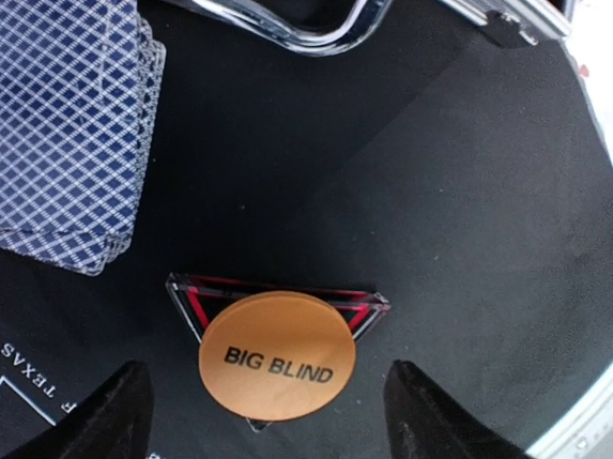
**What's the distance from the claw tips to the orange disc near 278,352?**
1.0 centimeters

